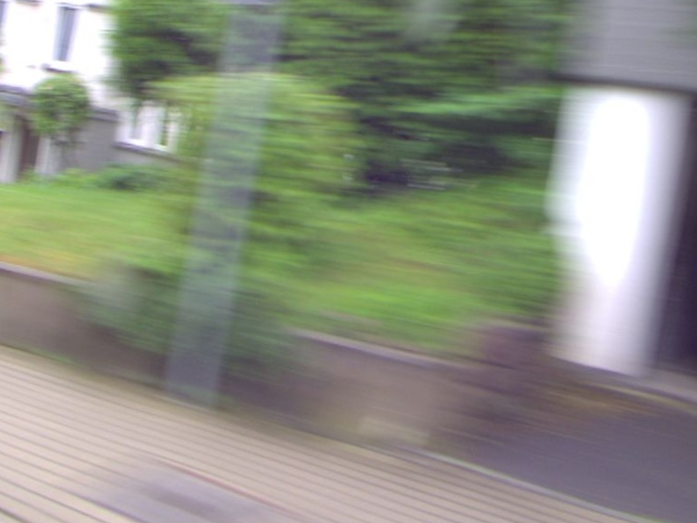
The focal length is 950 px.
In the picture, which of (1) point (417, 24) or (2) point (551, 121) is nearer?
(2) point (551, 121)

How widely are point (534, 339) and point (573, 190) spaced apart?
5.45ft

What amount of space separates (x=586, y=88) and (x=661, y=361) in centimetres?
226

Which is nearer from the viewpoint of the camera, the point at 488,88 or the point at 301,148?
the point at 301,148

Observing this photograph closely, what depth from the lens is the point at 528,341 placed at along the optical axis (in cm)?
565

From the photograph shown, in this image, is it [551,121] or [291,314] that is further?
[551,121]

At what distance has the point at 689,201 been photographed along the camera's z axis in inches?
316

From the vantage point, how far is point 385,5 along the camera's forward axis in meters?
8.15

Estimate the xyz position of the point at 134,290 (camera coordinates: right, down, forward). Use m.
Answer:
(-1.35, 0.17, 5.94)

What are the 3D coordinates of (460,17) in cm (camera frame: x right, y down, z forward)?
(101, -211, 848)

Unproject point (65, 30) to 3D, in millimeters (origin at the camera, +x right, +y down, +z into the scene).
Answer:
(-7193, -5677, 23710)

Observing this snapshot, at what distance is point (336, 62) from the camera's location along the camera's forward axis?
8306mm

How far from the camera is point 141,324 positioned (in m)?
5.87

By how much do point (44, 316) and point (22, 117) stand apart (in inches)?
666

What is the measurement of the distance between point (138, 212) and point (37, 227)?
1219mm

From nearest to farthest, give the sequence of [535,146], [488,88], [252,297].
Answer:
1. [252,297]
2. [535,146]
3. [488,88]

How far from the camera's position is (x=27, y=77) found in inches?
913

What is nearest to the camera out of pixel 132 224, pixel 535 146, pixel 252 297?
pixel 252 297

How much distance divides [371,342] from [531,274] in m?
1.34

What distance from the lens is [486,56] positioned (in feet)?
28.9

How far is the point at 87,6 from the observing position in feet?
70.7

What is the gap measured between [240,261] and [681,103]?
3166 mm

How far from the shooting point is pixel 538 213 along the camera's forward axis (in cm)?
679
